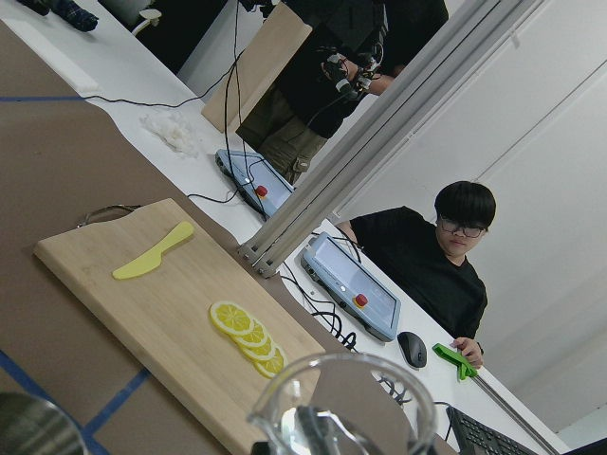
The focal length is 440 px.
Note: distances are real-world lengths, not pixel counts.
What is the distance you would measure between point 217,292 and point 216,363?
0.112 meters

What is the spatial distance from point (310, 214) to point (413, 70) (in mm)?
241

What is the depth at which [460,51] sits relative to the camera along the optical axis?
54.3cm

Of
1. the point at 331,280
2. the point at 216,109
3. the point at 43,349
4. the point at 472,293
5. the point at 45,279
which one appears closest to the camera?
the point at 43,349

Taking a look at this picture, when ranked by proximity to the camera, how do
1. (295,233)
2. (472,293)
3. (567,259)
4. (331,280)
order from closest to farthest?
(295,233), (331,280), (472,293), (567,259)

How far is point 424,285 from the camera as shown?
1518 mm

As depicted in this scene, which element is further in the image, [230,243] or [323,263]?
[323,263]

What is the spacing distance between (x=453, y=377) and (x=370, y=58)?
90.0cm

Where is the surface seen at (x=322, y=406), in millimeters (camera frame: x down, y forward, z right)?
(81, 196, 8)

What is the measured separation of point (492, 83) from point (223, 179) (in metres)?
1.768

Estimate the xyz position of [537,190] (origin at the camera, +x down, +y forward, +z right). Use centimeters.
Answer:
(-19.5, 236.4, 125.5)

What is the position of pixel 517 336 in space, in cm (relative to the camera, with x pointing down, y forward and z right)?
(65.7, 261.6, 126.9)

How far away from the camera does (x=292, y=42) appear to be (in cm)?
121.8

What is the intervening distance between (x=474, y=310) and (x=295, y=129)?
0.925 m

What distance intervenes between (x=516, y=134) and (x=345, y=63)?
1350 mm

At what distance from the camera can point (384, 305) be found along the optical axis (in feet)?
3.748

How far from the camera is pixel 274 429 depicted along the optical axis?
0.132 m

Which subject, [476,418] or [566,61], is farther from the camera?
[566,61]

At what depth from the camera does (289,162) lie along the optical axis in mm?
1699

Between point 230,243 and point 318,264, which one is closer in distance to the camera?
point 230,243

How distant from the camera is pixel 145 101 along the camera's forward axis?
1128mm

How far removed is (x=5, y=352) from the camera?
363mm

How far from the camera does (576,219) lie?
2364 millimetres
